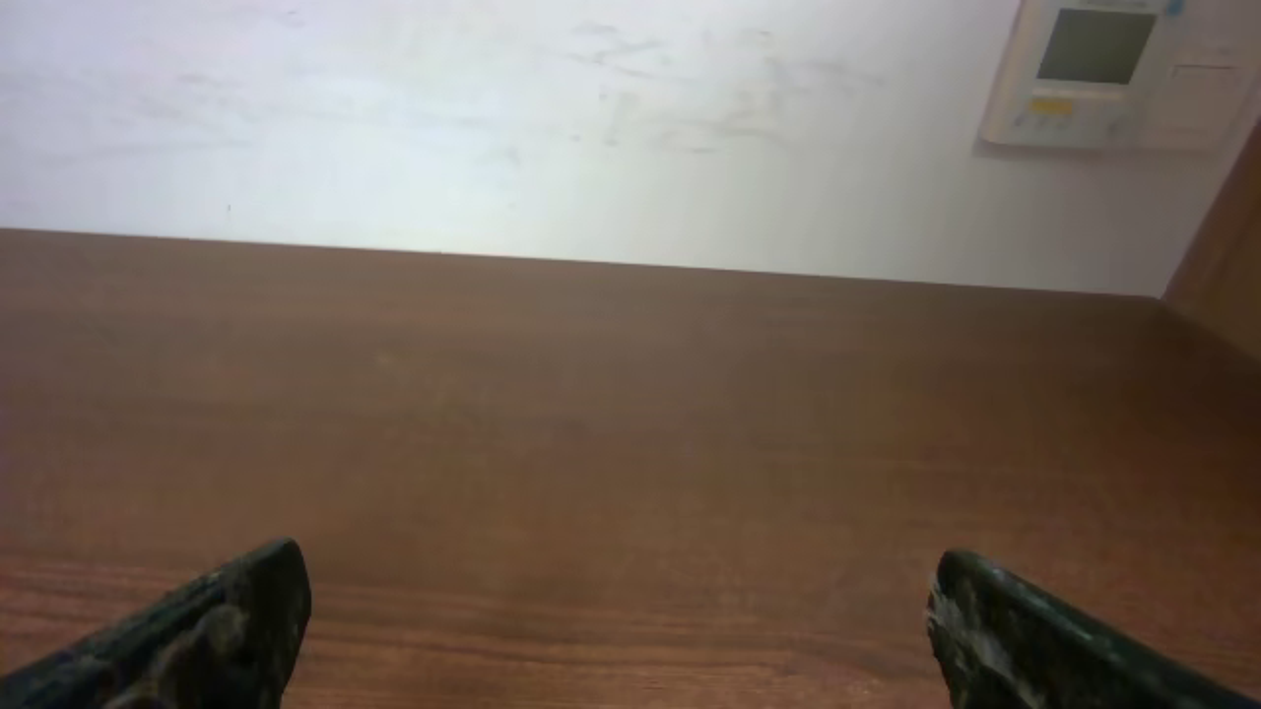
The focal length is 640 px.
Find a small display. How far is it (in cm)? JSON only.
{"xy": [1114, 71], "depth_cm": 53.7}
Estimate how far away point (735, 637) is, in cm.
27.8
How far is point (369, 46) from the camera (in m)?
0.530
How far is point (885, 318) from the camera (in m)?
0.565
